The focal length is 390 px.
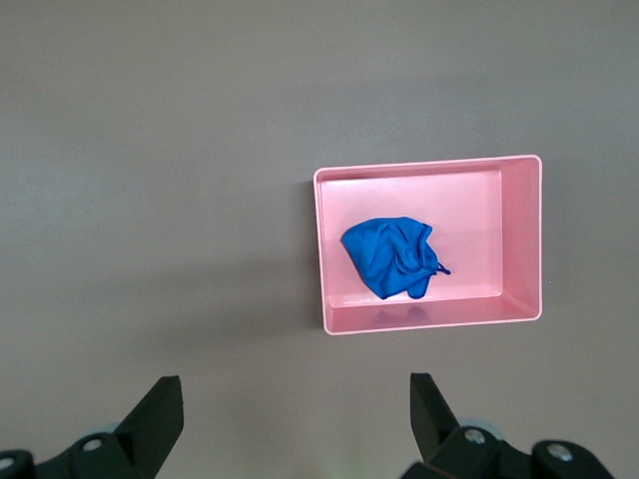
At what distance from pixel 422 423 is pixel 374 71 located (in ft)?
1.93

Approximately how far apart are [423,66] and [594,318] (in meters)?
0.52

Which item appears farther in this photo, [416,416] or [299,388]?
[299,388]

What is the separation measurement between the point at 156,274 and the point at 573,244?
0.71m

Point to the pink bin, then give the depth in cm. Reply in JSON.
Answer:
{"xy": [428, 321], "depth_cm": 59.2}

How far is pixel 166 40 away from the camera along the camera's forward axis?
1.987ft

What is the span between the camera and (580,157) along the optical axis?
632mm

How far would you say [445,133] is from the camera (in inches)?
24.64

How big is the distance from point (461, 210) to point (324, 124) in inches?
10.49

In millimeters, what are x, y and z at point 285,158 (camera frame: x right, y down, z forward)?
(-60, -135, 630)

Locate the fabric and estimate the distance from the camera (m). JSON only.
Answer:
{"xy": [391, 254], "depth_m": 0.616}

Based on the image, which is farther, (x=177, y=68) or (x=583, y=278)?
(x=583, y=278)

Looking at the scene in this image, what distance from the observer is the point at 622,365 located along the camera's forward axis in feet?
2.23

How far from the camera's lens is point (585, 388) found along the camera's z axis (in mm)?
686

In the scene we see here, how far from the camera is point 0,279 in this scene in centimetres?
65.5

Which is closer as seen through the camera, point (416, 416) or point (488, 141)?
point (416, 416)

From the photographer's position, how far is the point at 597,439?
69.9 cm

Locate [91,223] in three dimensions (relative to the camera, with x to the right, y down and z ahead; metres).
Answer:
(-0.387, -0.030, 0.643)

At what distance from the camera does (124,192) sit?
637mm
